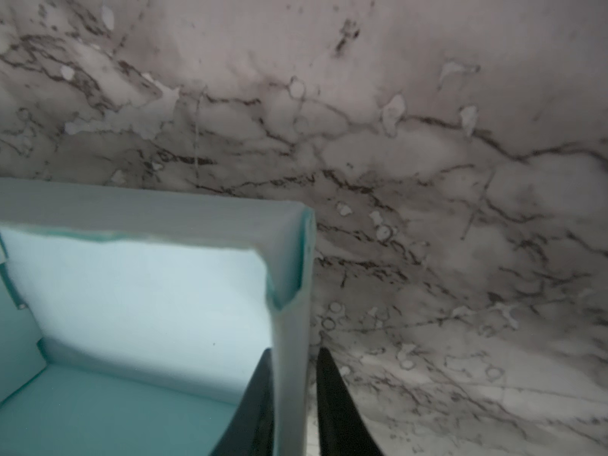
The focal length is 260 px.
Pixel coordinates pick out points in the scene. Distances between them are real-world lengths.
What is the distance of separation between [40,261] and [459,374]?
0.599 ft

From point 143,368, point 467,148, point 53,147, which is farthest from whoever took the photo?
point 143,368

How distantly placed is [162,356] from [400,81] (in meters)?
0.143

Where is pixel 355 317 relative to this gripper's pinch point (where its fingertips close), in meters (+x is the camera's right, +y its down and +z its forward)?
(0.022, -0.017, 0.000)

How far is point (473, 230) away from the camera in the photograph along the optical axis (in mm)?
77

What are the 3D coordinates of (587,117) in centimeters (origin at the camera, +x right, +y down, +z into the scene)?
(6.8, -2.5, 6.2)

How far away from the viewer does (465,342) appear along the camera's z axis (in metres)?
0.092

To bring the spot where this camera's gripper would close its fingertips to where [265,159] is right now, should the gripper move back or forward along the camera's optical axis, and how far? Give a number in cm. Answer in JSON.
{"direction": "back", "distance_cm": 1.7}

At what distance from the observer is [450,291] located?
8.5 cm

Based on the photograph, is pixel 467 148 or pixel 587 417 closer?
pixel 467 148

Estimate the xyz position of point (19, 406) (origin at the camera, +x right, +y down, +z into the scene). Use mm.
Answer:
(-138, 81, 123)

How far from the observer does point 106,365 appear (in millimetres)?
134

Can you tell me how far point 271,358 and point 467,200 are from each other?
0.077 meters

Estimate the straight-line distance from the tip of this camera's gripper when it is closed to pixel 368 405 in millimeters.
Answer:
42

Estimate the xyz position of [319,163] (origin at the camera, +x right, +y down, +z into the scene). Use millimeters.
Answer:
(4, -18, 77)

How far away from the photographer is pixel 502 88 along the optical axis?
0.204 ft

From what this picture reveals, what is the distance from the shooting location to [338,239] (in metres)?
0.085

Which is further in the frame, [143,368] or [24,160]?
[143,368]

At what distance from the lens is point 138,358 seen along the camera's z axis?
12.6 cm

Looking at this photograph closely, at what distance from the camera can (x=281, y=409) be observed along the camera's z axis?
8.1 centimetres

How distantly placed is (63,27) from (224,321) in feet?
0.352

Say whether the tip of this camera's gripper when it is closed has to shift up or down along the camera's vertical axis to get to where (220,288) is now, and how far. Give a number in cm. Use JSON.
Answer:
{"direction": "up", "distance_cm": 2.5}

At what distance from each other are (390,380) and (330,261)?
55mm

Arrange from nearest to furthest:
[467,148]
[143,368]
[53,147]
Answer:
1. [467,148]
2. [53,147]
3. [143,368]

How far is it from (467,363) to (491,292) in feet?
0.095

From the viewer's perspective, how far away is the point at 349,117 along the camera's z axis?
0.232 feet

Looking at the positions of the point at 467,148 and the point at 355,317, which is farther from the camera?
the point at 355,317
